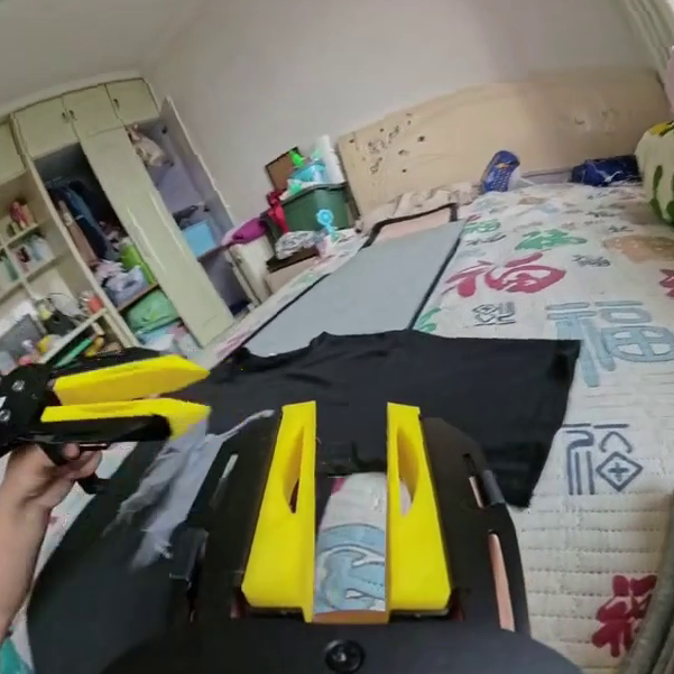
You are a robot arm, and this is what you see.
measured depth of the surface at column 255, row 354 = 32 inches
measured depth of the surface at column 461, row 417 = 13 inches
measured depth of the surface at column 343, row 230 = 93 inches
measured depth of the surface at column 267, row 391 = 24 inches
